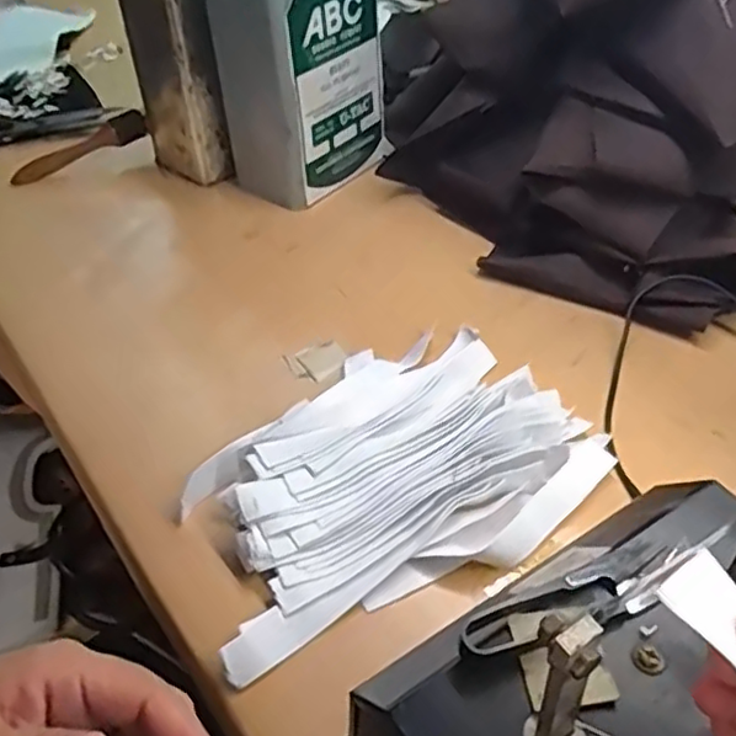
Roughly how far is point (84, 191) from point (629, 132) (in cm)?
59.2

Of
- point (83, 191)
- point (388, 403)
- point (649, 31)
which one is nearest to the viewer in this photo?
point (388, 403)

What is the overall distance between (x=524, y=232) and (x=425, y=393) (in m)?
0.228

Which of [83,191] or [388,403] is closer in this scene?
[388,403]

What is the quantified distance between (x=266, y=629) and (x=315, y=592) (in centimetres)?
3.7

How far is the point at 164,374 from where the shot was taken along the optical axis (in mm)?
624

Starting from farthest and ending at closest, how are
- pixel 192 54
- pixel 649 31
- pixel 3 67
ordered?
pixel 3 67
pixel 192 54
pixel 649 31

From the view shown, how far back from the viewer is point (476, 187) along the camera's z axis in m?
0.768

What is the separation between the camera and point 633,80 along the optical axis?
63.9 centimetres

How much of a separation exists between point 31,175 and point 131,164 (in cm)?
11.1

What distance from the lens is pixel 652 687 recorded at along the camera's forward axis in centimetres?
26.5

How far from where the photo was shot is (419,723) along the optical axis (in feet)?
0.865

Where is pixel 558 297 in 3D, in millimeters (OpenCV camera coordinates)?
(177, -66, 683)

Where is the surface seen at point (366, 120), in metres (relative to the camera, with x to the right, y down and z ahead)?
(-0.002, -0.278, 0.829)

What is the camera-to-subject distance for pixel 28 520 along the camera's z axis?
3.153 feet

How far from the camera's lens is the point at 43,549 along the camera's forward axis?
2.987 feet

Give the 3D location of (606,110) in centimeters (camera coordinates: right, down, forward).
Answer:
(21.5, -23.3, 66.0)

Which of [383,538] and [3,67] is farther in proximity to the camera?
[3,67]

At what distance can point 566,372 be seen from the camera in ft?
2.010

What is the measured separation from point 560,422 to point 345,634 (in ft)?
0.695

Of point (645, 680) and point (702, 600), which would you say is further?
point (645, 680)

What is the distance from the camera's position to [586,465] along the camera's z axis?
51.8 centimetres

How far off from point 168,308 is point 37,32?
29.00 inches
